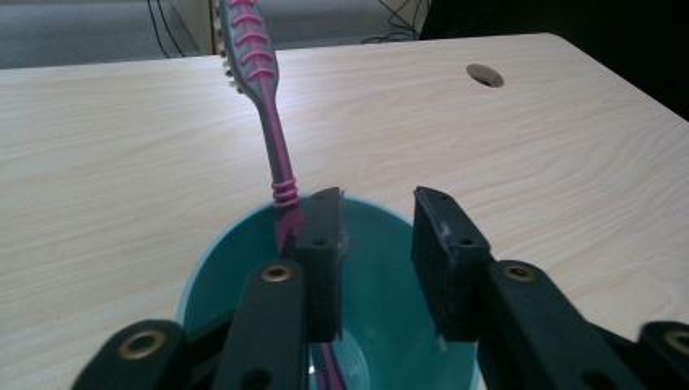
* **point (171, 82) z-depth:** 30.2 centimeters
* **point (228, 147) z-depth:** 26.9 centimeters
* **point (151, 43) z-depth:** 136.0 centimeters
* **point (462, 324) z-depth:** 7.9 centimeters
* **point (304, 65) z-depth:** 36.1 centimeters
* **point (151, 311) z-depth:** 18.6 centimeters
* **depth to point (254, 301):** 6.2 centimeters
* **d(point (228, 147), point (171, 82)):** 9.2 centimeters
